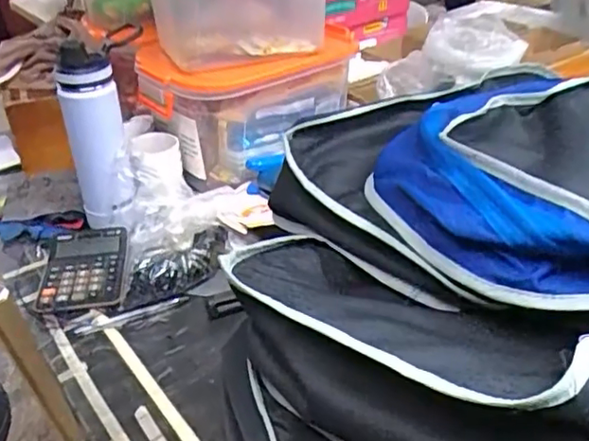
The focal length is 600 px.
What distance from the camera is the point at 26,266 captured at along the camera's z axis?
81.6cm

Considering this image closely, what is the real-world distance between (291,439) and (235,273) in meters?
0.138

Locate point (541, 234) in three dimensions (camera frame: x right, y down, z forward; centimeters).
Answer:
(17.1, 1.0, 41.3)

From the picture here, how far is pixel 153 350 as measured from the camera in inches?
26.75

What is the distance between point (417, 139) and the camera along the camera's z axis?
56.4cm

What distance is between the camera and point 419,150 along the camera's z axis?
0.540 m

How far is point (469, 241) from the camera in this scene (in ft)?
1.433

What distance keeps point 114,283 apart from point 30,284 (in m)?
0.121

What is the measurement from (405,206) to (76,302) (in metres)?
0.442

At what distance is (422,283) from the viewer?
48.7 cm

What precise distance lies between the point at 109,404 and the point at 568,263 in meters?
0.461

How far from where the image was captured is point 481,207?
44.8 cm

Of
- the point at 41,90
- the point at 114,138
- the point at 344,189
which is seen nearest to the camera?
the point at 344,189

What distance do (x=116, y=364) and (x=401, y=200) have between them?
36.6 cm

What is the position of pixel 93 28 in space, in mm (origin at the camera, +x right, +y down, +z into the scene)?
(-371, -354, 1099)

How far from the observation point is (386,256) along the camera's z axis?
51.3cm

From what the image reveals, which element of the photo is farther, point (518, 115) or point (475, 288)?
point (518, 115)

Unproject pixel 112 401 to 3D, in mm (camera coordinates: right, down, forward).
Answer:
(-190, 189, 620)

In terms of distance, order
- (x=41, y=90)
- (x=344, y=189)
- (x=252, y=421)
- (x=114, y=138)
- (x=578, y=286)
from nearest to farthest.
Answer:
(x=578, y=286)
(x=252, y=421)
(x=344, y=189)
(x=114, y=138)
(x=41, y=90)

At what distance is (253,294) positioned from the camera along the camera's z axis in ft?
1.490

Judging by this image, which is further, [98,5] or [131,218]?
[98,5]

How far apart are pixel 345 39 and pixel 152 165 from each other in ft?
1.436

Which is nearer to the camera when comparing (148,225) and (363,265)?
(363,265)
